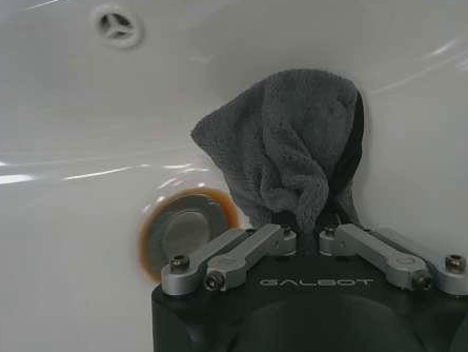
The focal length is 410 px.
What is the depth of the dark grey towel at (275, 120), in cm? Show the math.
Real size ≈ 7.9 cm
Endpoints: (243, 211), (293, 70)
Size in the image = √((293 - 243)² + (211 - 70)²) = 150 px
Depth = focal length · real size / size in the image = 410 · 7.9 / 150 = 21.6 cm
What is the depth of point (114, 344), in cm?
23.7
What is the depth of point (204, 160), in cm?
27.4
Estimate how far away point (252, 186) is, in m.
0.21
